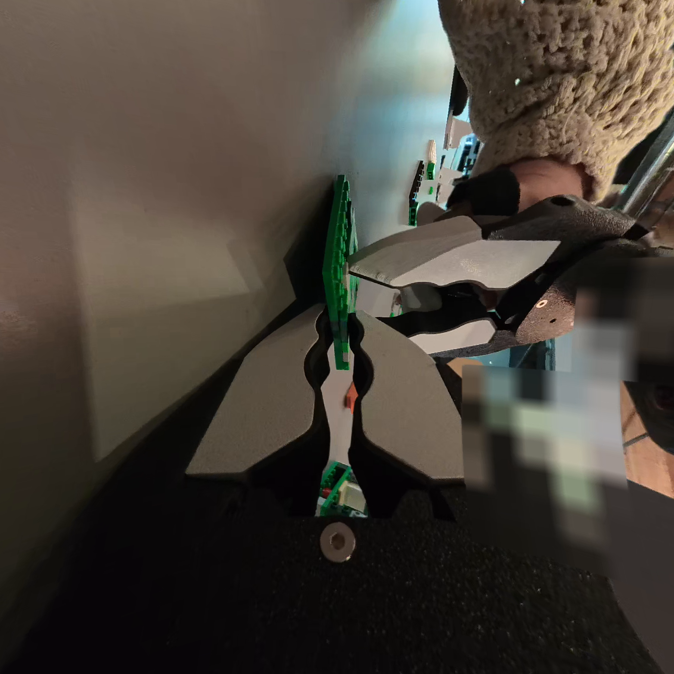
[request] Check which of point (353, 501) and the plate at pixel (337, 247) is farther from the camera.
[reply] point (353, 501)
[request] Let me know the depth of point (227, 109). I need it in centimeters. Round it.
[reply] about 7 centimetres
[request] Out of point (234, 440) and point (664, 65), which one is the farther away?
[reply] point (664, 65)
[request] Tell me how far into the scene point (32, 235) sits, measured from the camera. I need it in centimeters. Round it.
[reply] about 4 centimetres
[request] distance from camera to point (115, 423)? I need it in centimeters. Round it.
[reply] about 6 centimetres
